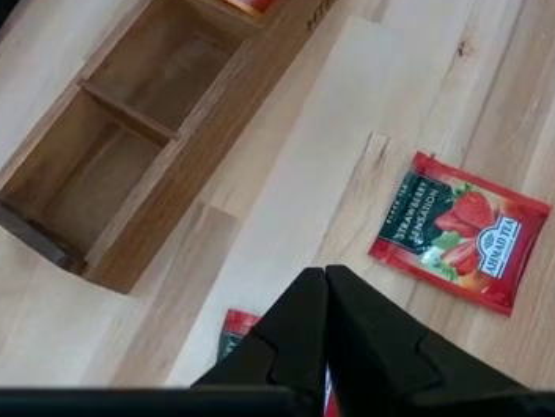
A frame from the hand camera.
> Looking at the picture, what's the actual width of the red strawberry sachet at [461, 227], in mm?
74 mm
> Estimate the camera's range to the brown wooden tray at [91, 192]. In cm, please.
30.2 cm
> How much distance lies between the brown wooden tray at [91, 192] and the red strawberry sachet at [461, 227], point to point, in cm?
21.1 cm
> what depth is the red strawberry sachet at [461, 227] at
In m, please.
0.269 m
